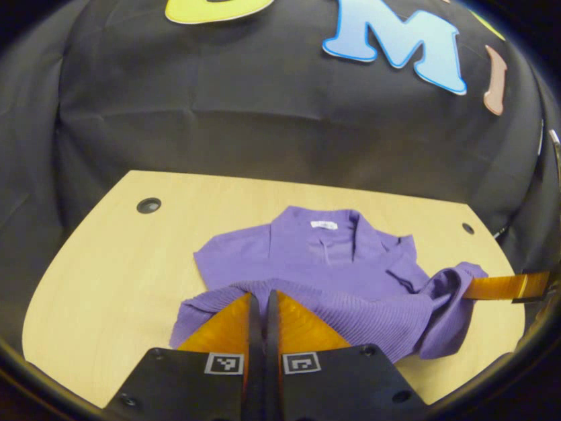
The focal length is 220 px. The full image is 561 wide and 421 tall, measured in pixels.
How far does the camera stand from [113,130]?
51.4 centimetres

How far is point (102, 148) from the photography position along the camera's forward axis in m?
0.553

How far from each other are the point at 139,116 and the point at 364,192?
0.741 metres

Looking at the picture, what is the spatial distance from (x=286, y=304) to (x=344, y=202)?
1.551 feet

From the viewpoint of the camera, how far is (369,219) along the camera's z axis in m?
0.509

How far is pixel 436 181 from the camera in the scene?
579 mm

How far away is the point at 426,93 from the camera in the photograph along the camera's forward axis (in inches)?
15.35

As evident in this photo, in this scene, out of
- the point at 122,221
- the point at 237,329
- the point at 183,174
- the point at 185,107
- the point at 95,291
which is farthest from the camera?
the point at 183,174

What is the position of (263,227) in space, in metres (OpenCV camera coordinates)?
(-0.034, 0.038, 0.415)

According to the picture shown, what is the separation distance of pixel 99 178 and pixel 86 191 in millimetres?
174

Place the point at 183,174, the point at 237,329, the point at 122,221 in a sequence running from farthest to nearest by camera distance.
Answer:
the point at 183,174 → the point at 122,221 → the point at 237,329

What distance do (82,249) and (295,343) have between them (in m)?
0.445

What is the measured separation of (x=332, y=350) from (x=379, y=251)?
1.193 ft

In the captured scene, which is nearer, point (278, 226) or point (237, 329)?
point (237, 329)

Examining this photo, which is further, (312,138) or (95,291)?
(312,138)

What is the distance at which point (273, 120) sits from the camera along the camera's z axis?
484mm

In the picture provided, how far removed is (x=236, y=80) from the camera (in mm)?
431

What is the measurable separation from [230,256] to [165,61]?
0.602 metres

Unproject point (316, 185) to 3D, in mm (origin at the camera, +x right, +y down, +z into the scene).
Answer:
(103, -82, 609)

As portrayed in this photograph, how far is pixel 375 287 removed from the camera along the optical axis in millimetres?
308

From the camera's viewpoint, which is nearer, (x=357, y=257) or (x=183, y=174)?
(x=357, y=257)

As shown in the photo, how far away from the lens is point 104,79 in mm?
393

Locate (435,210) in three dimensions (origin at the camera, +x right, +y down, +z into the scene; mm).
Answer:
(528, 4, 593)
